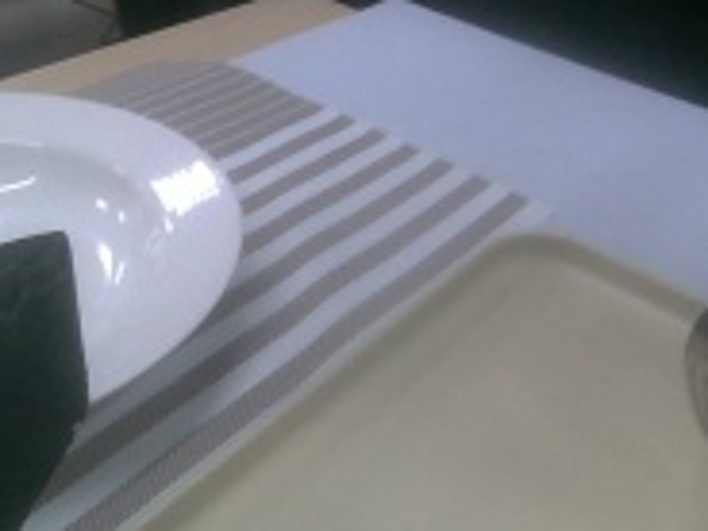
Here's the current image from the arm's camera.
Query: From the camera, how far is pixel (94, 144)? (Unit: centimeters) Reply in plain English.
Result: 37.5 cm or so.
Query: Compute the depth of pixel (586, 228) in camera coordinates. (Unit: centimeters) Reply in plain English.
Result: Pixel (586, 228) sits about 40.2 cm away.
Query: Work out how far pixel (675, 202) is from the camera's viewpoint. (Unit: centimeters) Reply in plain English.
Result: That's 42.7 cm.
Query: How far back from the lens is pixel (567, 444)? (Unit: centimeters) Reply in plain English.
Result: 29.2 cm or so.
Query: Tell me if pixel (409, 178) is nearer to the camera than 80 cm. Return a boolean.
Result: True
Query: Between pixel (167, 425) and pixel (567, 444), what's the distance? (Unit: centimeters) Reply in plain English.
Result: About 13.8 cm.
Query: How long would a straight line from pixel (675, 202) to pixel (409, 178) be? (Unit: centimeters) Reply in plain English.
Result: ~13.9 cm
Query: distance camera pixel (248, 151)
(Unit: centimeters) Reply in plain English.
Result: Somewhere near 43.4 cm.
